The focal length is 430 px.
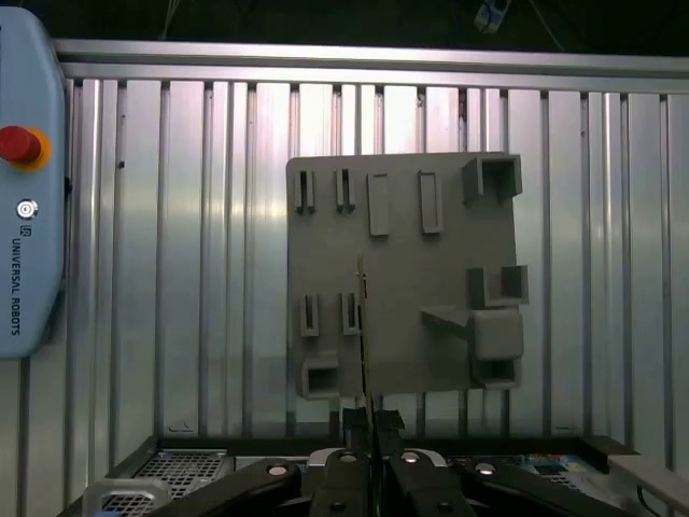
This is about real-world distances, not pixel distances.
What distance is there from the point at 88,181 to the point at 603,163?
0.484 metres

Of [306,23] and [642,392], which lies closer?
[642,392]

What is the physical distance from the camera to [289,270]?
0.390 m

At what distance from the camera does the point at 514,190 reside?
36.3 centimetres

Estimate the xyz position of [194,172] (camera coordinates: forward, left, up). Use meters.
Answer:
(0.390, 0.136, 0.084)

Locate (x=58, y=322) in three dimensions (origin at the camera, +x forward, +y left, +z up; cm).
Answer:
(37.9, 25.5, -5.2)

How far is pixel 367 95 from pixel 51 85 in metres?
0.273

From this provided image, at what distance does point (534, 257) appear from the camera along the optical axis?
1.311 ft

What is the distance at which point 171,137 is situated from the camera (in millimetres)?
390

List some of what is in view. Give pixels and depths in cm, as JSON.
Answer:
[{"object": "teach pendant", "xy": [28, 217], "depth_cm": 34.8}, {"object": "red button", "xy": [18, 143], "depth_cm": 33.3}]

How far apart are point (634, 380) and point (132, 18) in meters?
1.464

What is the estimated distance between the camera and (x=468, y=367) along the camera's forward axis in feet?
1.273

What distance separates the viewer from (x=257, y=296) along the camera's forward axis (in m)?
0.388

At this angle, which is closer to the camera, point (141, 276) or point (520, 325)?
point (520, 325)

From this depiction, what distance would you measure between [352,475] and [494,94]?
396 millimetres

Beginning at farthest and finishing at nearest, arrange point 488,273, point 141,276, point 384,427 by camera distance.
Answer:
1. point 141,276
2. point 488,273
3. point 384,427

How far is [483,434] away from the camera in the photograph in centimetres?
39.1

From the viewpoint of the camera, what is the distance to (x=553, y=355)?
1.300ft
